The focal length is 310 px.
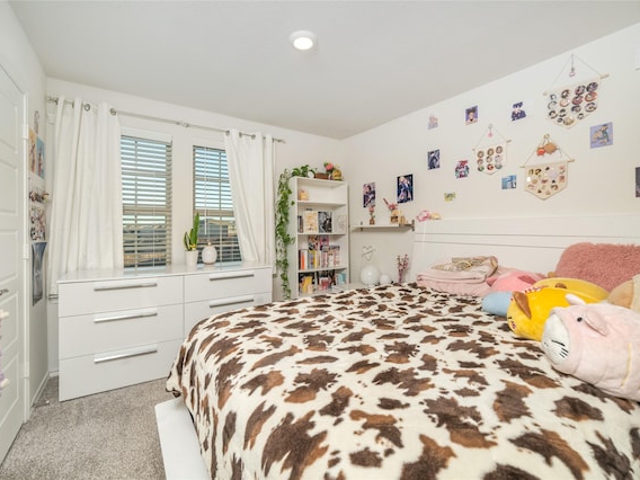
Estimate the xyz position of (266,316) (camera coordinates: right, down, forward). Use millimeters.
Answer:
(-286, 405, 1626)

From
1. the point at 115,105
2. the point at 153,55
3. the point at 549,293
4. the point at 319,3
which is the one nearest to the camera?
the point at 549,293

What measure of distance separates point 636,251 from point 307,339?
1.75 metres

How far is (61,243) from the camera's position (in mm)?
2449

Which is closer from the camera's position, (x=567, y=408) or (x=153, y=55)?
(x=567, y=408)

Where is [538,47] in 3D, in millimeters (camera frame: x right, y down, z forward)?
(1496, -1319, 2111)

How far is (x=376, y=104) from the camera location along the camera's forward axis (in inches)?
119

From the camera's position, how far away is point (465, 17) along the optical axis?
5.90 ft

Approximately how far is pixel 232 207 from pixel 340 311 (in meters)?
2.11

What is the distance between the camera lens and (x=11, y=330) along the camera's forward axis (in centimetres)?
168

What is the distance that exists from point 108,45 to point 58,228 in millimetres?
1446

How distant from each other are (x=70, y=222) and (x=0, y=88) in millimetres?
1209

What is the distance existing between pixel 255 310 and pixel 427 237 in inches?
76.4

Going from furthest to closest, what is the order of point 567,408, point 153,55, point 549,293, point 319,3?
point 153,55
point 319,3
point 549,293
point 567,408

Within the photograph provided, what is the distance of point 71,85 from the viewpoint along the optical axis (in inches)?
99.9

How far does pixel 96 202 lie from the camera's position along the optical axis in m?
2.59

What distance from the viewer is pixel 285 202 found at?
11.6 ft

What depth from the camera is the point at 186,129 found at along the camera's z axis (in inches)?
121

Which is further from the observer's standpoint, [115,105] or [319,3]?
[115,105]

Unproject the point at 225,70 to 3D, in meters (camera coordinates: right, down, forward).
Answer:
(-0.73, -1.32, 2.37)

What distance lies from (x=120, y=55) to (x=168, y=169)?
1.06 m

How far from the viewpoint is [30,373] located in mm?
1987
